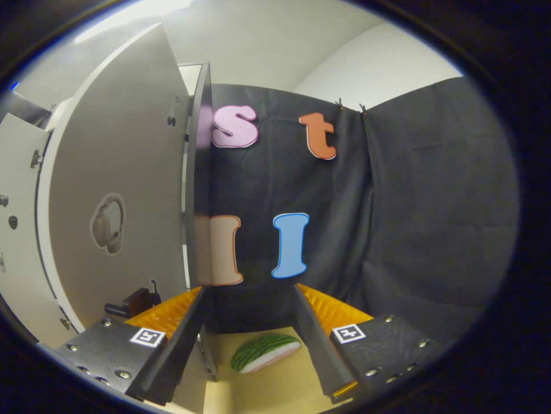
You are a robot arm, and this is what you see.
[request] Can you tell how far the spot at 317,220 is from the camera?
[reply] The depth is 77.5 centimetres.
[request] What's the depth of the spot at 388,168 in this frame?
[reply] It's 77.8 centimetres away.
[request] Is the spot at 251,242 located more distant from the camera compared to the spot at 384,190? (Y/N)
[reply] N.
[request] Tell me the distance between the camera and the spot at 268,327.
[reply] Approximately 72.2 centimetres.
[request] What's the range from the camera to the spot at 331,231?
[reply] Roughly 79.4 centimetres from the viewpoint.
